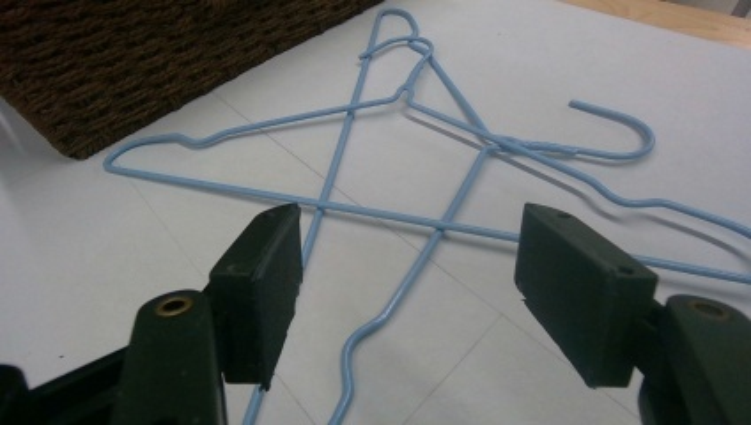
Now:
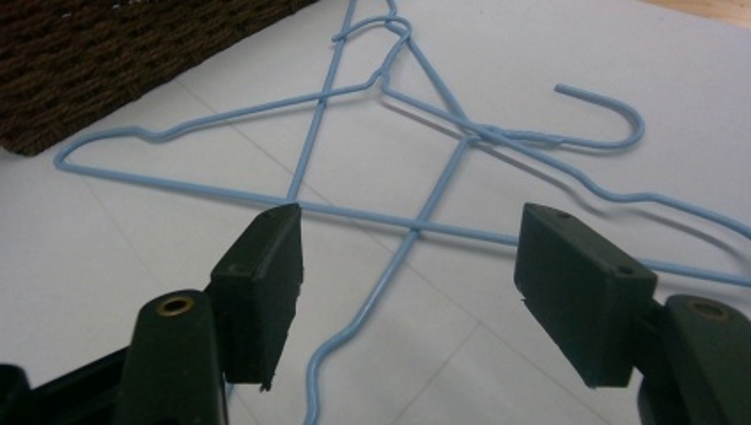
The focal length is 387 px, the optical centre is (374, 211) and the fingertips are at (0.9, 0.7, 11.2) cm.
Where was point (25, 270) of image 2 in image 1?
[79, 260]
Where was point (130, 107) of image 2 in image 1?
[171, 116]
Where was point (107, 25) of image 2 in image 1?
[156, 42]
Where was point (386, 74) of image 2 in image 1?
[411, 89]
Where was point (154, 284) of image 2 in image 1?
[198, 274]
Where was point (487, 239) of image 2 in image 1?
[508, 239]
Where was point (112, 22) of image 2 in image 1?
[161, 39]
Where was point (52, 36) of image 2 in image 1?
[109, 51]
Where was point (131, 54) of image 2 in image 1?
[176, 68]
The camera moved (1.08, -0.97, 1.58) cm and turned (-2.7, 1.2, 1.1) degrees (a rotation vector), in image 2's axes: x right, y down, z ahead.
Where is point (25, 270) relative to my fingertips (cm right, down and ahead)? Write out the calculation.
Match in image 1: (79, 260)
Lens distortion: small
Corrected for the turn = (79, 260) rotated by (2.7, -1.2, -1.1) degrees = (68, 248)
Parallax in x = 68 - 25 = 43 px
Pixels from centre = 68 - 374 = -306 px
Depth = (focal length × move right - pixels from centre × move ahead) / parallax = (387 × 1.08 - (-306) × 1.58) / 43 = (417.96 - (-483.48)) / 43 = 901.44 / 43 = 21.0 cm
Right of the camera ≈ -19.2 cm
Down from the camera ≈ 3.2 cm
Offset = (right, down, depth) - fingertips = (-19.2, 3.2, 21.0) - (0.9, 0.7, 11.2) = (-20.1, 2.5, 9.8) cm
If I closed now, would that point be between the fingertips? no
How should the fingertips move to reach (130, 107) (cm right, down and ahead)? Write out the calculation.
Match in image 1: (171, 116)
Lens distortion: small
Corrected for the turn = (171, 116) rotated by (2.7, -1.2, -1.1) degrees = (156, 99)
Parallax in x = 156 - 130 = 26 px
Pixels from centre = 156 - 374 = -218 px
Depth = (focal length × move right - pixels from centre × move ahead) / parallax = (387 × 1.08 - (-218) × 1.58) / 26 = (417.96 - (-344.44)) / 26 = 762.4 / 26 = 29.3 cm
Right of the camera ≈ -18.7 cm
Down from the camera ≈ -8.0 cm
Offset = (right, down, depth) - fingertips = (-18.7, -8.0, 29.3) - (0.9, 0.7, 11.2) = (-19.6, -8.7, 18.1) cm
If I closed now, would that point be between the fingertips? no
